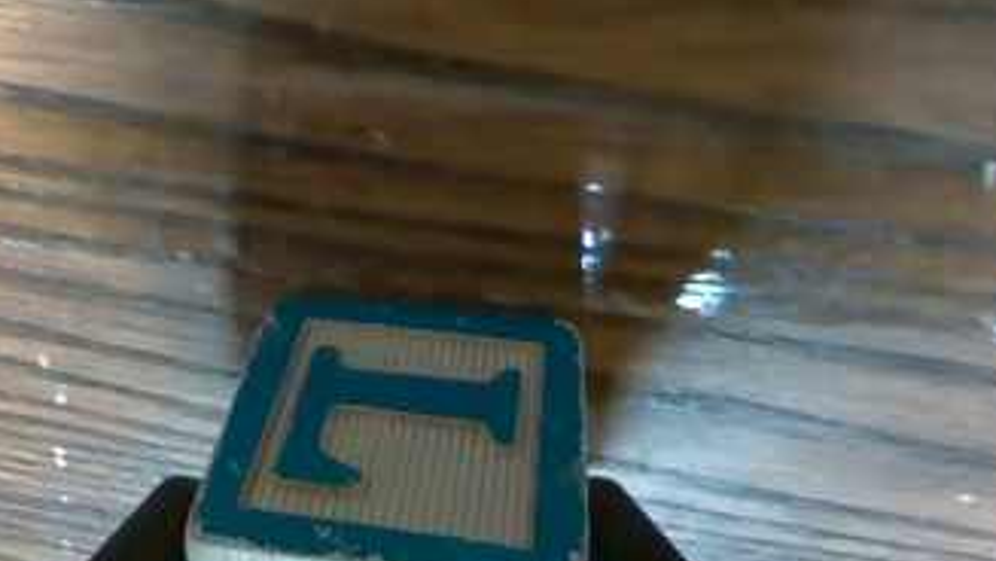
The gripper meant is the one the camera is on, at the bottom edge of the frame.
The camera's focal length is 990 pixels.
[request] In 3D, how far are the fingertips from the blue-lettered cube at 391,519? A rough figure will do.
[reply] 1 inch
